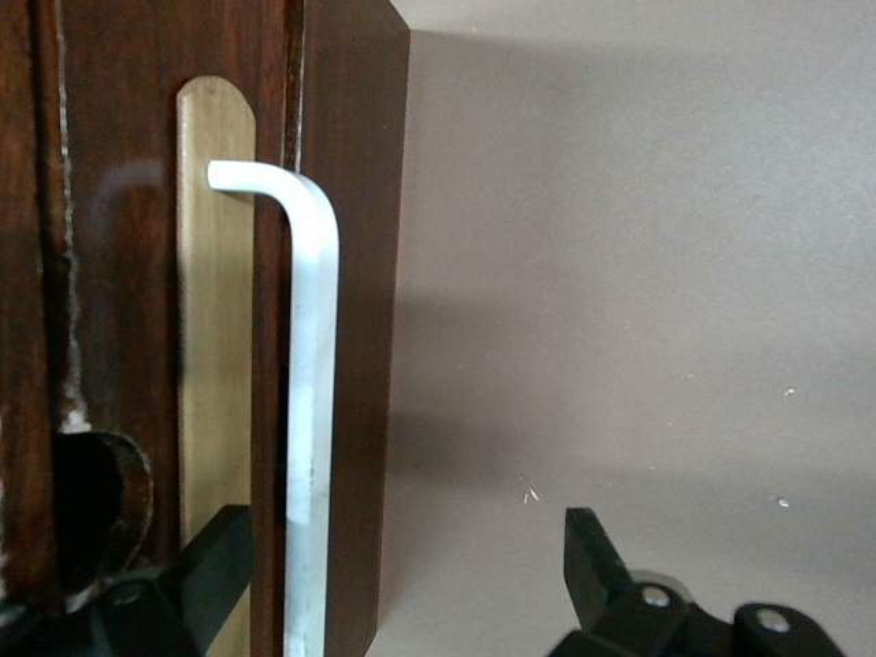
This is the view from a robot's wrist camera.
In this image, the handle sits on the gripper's left.
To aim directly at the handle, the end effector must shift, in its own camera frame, up.
